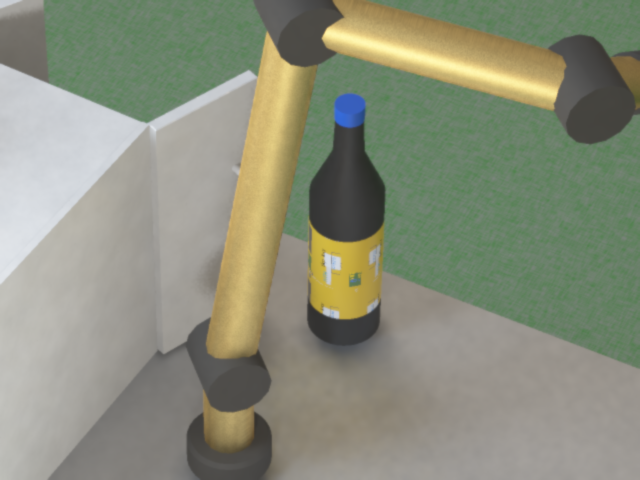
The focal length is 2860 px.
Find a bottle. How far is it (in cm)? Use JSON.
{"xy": [346, 235], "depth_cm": 283.3}
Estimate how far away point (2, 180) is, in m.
2.66
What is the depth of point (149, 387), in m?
2.90
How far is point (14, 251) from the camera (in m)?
2.59
